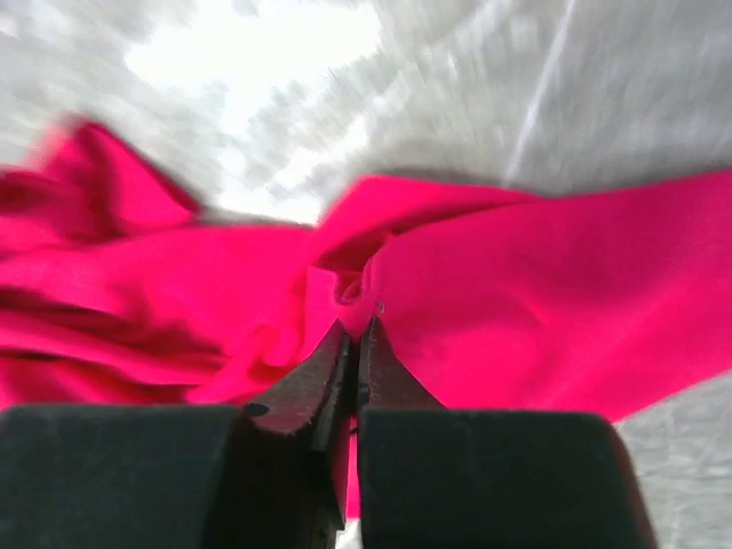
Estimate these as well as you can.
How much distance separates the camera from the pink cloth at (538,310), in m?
About 0.170 meters.
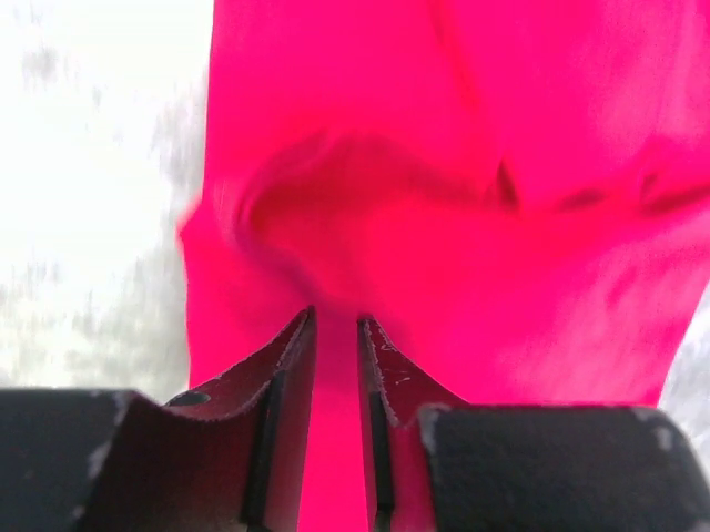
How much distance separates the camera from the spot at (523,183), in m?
About 0.176 meters.
